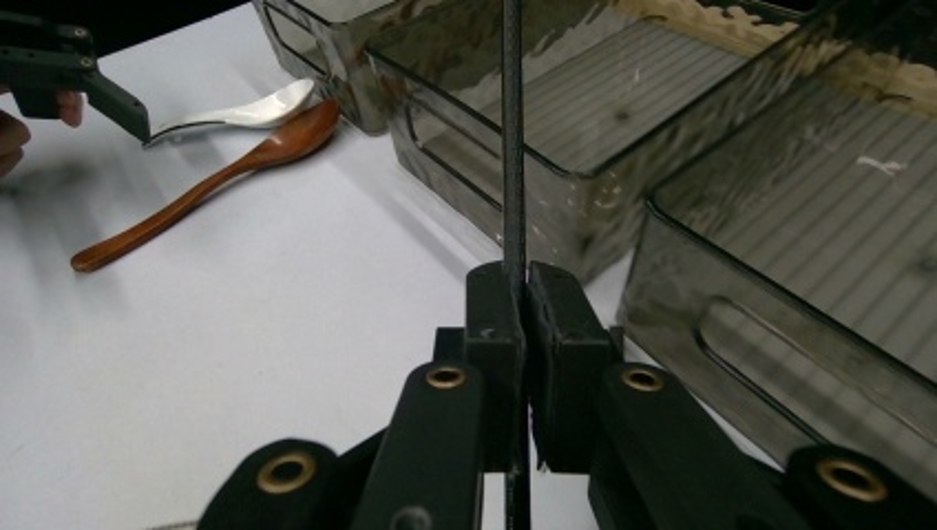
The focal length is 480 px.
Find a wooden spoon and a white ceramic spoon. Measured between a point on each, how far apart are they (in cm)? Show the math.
Wooden spoon: pixel (303, 133), depth ≈ 31.3 cm
White ceramic spoon: pixel (261, 115), depth ≈ 33.8 cm
Gap in the image plane ≈ 4.3 cm
Depth gap = 33.8 - 31.3 = 2.5 cm
Total distance = sqrt(gap in the image plane^2 + depth gap^2) = sqrt(4.3^2 + 2.5^2) = 5.0 cm
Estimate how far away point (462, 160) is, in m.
0.297
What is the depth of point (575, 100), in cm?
32.4
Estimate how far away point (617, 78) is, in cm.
33.5
